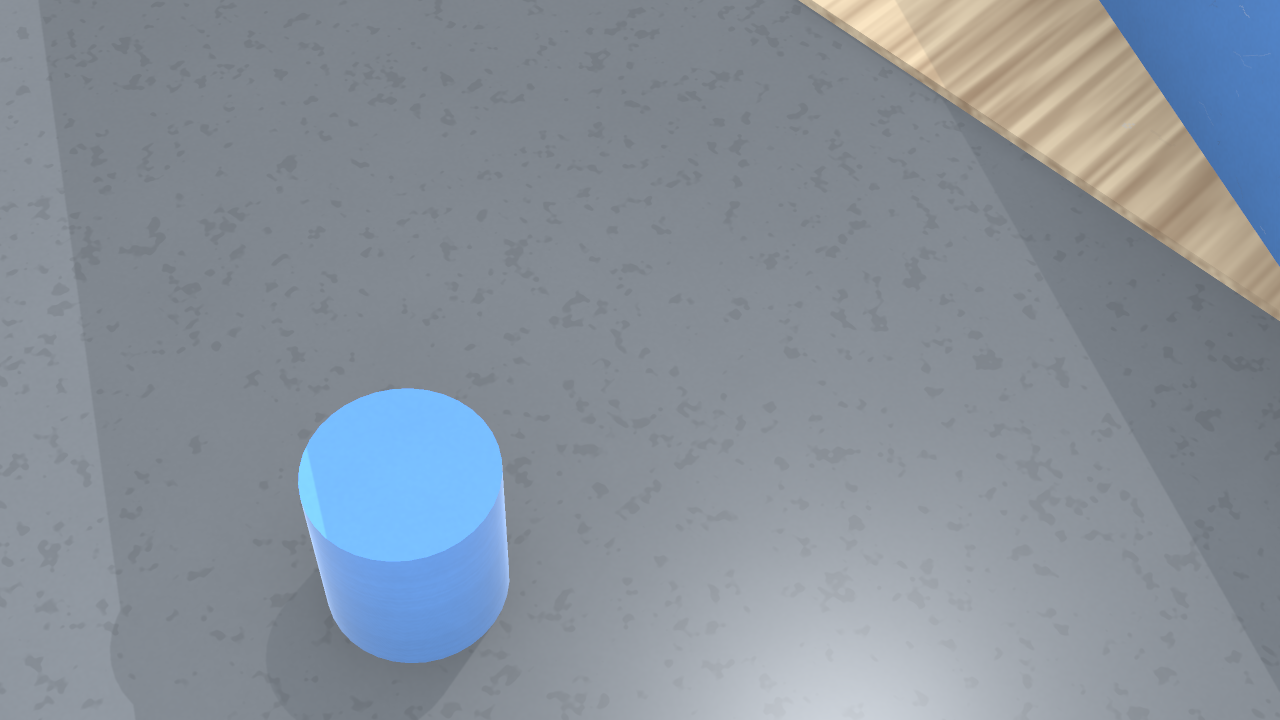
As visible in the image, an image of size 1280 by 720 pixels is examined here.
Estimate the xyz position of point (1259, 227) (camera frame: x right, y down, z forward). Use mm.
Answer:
(97, -21, 253)

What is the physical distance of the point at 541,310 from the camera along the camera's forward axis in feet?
0.795

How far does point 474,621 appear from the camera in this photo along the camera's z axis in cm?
20.6

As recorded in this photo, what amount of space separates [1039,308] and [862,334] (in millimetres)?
28

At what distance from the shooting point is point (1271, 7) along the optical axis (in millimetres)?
238

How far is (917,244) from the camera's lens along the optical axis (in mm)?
252

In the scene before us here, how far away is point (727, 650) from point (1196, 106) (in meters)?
0.122

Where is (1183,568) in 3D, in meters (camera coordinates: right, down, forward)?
(0.074, 0.028, 0.220)

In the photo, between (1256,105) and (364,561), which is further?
(1256,105)

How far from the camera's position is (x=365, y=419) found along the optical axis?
0.197 meters

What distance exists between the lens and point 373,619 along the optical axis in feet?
0.655

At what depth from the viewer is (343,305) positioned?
24.2 centimetres

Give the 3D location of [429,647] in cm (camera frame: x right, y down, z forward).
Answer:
(-2.7, 3.6, 20.5)

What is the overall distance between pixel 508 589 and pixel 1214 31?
140mm

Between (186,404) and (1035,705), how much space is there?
12.3 centimetres

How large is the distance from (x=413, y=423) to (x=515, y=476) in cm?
3.1

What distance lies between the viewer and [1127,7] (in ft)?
0.904

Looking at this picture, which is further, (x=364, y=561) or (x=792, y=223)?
(x=792, y=223)

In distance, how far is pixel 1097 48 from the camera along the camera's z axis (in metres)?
0.277

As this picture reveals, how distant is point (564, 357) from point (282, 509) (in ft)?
0.151

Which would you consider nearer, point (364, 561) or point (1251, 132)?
point (364, 561)
